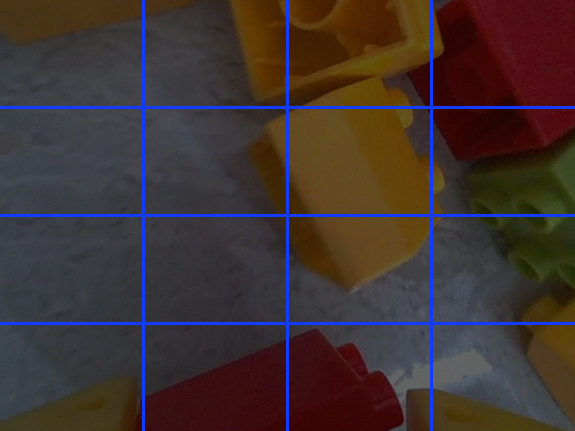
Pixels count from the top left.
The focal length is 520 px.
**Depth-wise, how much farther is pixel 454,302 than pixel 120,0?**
0.027m

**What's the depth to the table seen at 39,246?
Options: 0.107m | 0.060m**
0.107m

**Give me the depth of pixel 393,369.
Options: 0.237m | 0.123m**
0.123m

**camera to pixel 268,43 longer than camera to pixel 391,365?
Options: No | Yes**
No

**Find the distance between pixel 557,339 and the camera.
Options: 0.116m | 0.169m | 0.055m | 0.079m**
0.116m

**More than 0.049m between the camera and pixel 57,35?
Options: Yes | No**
Yes

